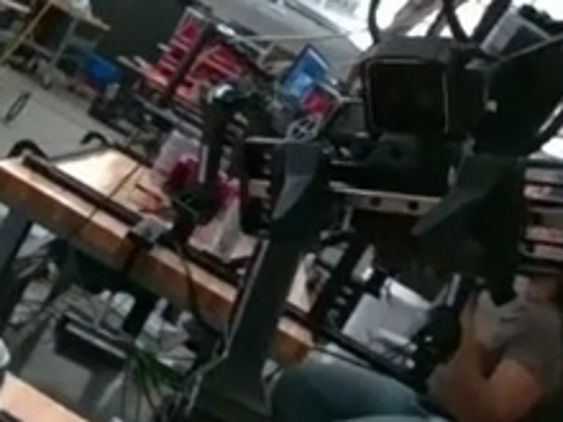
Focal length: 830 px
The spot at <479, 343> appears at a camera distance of 7 feet.
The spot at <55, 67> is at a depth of 19 feet.
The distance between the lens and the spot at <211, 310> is 6 feet.
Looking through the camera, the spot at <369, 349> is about 7 feet away.
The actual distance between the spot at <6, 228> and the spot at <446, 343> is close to 4 feet.
